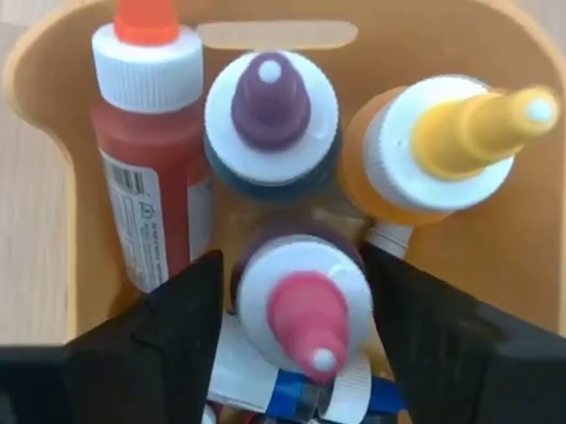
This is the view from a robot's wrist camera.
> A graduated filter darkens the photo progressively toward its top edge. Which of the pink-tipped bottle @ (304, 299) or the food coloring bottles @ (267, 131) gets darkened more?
The food coloring bottles
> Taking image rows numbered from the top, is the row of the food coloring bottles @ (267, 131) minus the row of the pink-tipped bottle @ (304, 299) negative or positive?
Negative
